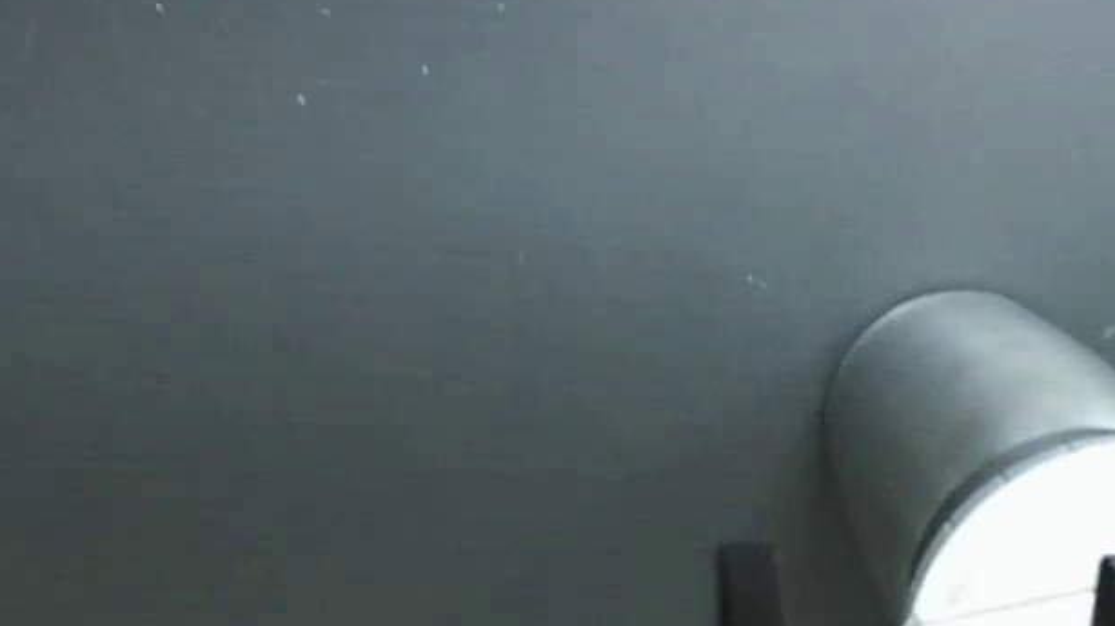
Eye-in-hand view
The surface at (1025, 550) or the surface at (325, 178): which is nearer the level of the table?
It's the surface at (325, 178).
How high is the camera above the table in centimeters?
It's 48.2 cm up.
